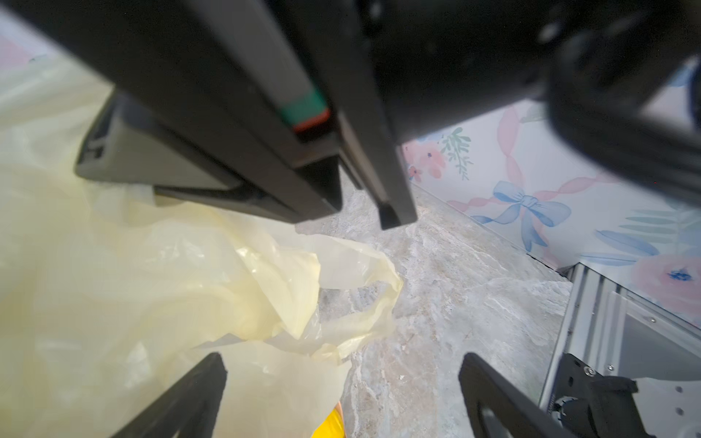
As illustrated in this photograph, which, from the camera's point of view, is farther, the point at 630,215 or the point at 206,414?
the point at 630,215

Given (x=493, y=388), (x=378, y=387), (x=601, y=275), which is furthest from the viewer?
(x=601, y=275)

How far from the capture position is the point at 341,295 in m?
0.454

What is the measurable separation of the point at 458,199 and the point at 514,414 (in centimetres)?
64.7

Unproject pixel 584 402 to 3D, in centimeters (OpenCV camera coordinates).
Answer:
(33.3, 23.3, 34.0)

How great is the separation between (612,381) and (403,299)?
10.76 inches

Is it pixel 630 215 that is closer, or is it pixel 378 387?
pixel 378 387

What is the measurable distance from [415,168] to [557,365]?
488 millimetres

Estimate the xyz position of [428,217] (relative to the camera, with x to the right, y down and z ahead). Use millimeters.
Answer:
(200, -13, 590)

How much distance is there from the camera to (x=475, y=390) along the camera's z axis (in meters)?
0.084

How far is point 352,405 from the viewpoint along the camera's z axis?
36.3 cm

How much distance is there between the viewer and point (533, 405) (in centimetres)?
6.8

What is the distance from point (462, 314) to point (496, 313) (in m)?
0.069

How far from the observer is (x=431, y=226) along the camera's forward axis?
0.574 metres

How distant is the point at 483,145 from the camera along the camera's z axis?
0.536 m

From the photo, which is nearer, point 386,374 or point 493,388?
point 493,388

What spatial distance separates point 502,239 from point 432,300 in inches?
9.60

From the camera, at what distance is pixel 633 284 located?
490 mm

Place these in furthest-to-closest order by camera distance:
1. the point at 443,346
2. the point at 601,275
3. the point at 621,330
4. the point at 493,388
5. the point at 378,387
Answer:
the point at 601,275 → the point at 621,330 → the point at 443,346 → the point at 378,387 → the point at 493,388

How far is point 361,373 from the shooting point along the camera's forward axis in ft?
1.268

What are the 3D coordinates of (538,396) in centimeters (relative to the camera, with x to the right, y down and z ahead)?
(30.5, 25.6, 38.6)

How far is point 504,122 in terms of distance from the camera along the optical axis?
48.7 cm

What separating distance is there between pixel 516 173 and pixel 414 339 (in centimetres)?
39.0
